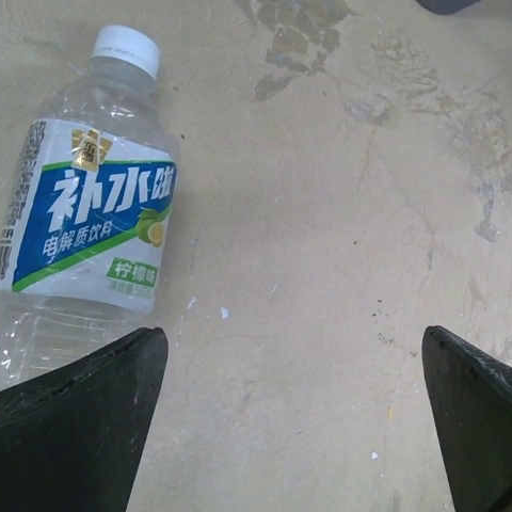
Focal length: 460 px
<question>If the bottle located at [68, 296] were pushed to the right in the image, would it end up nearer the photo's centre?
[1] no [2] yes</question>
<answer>2</answer>
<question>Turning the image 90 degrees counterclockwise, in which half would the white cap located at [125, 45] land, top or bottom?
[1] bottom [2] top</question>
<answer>1</answer>
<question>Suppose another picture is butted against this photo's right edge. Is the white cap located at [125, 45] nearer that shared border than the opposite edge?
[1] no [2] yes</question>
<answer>1</answer>
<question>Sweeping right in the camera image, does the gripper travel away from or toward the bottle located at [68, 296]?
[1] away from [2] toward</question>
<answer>1</answer>
